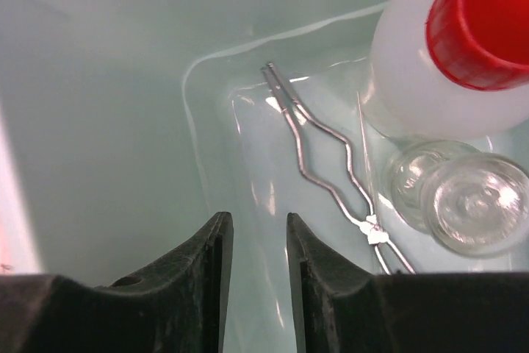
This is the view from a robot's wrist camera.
Is the fingertip distance to the red cap at pixel 501,37 shorter than 0.07 metres?
Answer: no
